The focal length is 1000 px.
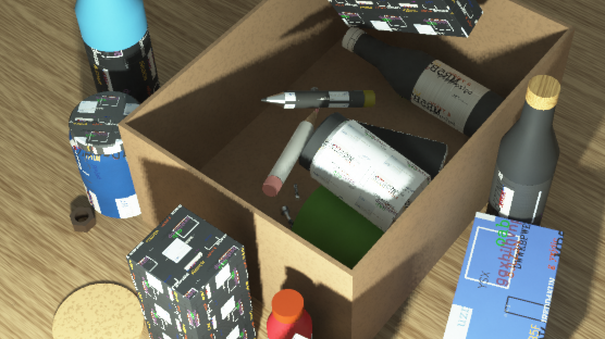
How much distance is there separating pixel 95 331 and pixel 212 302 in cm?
21.0

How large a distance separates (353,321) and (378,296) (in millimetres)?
42

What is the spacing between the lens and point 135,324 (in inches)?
41.86

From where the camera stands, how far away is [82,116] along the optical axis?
1.079m

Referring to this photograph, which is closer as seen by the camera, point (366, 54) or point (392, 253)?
point (392, 253)

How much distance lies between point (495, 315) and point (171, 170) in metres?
0.354

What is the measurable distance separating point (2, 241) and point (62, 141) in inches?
6.14

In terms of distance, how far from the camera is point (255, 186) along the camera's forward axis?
3.856 ft

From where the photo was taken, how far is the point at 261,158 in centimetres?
120.2

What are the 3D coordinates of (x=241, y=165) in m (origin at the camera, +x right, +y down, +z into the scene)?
(-0.074, -0.005, 1.195)

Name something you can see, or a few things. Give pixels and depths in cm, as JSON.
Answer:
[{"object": "marker", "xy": [323, 99], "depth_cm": 108.7}, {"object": "bottle", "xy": [112, 19], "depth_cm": 108.1}, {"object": "jar", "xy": [103, 152], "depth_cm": 105.9}, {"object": "nut", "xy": [79, 215], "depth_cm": 115.2}]

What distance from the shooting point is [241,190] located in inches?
46.14

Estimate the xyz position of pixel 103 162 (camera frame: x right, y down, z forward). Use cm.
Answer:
(-21.3, -0.8, 106.7)

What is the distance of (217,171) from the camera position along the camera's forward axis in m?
1.191

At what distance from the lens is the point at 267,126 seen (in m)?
1.232

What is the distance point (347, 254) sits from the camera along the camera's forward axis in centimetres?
104.0
